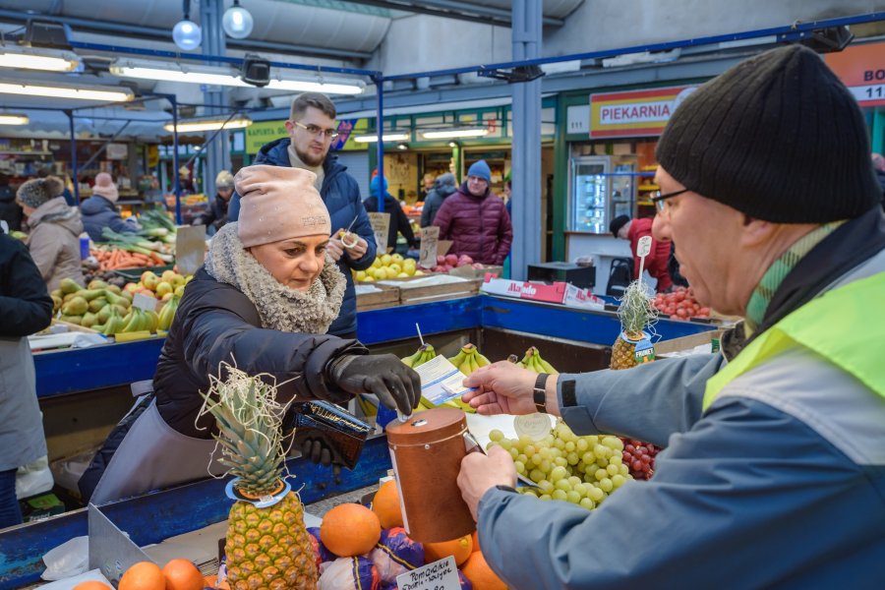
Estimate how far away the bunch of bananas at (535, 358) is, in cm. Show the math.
Edge pixels: (509, 355), (555, 373)
Actual size ~ 18.8 cm
Apparent size = sqrt((555 - 509)**2 + (373 - 355)**2) = 49 px
Focal length ~ 760 px
Distance from the camera = focal length * actual size / apparent size = 760 * 18.8 / 49 = 291.6 cm
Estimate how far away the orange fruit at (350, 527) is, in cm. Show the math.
Edge pixels: (319, 530), (381, 530)
Actual size ~ 13.2 cm
Apparent size = 381 - 319 = 62 px
Distance from the camera = focal length * actual size / apparent size = 760 * 13.2 / 62 = 161.8 cm
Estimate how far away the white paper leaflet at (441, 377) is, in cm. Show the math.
Edge pixels: (421, 395), (466, 376)
Actual size ~ 13.2 cm
Apparent size = sqrt((466 - 421)**2 + (395 - 376)**2) = 49 px
Distance from the camera = focal length * actual size / apparent size = 760 * 13.2 / 49 = 204.7 cm
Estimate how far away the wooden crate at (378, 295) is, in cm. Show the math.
Edge pixels: (356, 298), (399, 293)
Actual size ~ 30.2 cm
Apparent size = sqrt((399 - 356)**2 + (298 - 293)**2) = 43 px
Distance from the camera = focal length * actual size / apparent size = 760 * 30.2 / 43 = 533.8 cm
